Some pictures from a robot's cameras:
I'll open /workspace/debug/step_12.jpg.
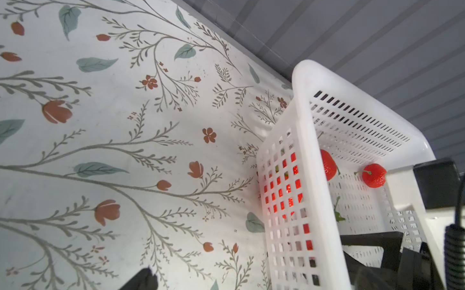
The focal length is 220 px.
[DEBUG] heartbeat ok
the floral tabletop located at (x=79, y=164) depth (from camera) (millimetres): 158
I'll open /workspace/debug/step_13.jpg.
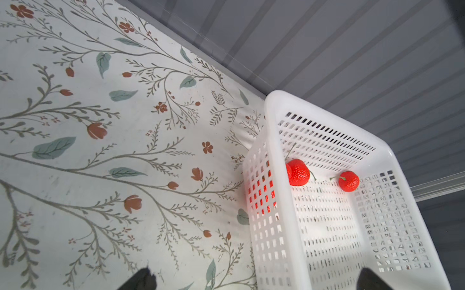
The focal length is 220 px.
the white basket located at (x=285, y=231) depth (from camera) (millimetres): 164
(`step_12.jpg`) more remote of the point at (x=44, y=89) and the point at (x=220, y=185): point at (x=220, y=185)
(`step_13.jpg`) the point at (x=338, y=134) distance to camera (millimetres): 315
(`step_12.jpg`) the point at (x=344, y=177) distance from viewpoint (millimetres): 330
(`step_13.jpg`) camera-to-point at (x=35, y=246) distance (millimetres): 164
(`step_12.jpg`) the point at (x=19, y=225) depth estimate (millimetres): 132
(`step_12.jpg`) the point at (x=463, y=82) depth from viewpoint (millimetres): 342
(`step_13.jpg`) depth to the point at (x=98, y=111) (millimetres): 230
